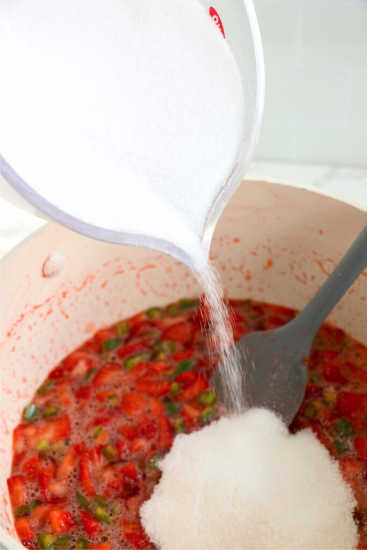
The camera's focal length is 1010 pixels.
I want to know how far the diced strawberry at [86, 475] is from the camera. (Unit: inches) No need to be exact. Around 20 inches.
